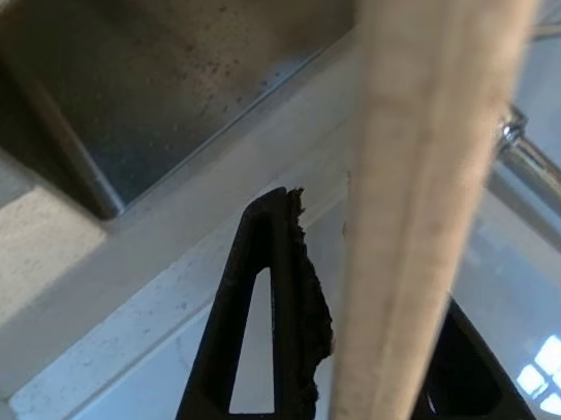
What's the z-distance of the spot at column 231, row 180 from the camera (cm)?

48.5cm.

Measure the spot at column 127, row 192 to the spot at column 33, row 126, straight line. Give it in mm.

78mm.

